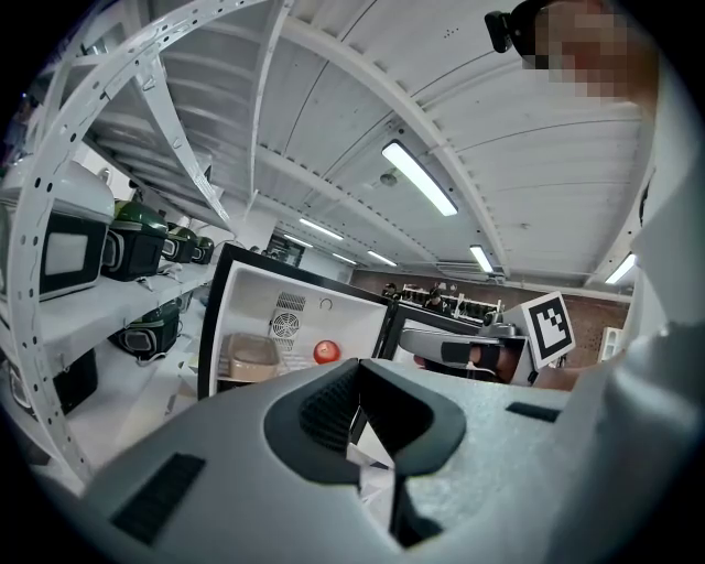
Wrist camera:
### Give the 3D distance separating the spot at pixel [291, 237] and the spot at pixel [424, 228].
~128.0in

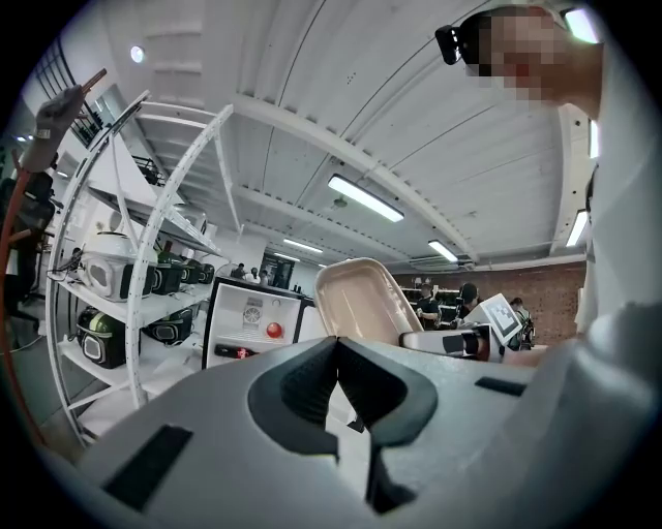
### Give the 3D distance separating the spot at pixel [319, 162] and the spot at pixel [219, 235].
~162.2in

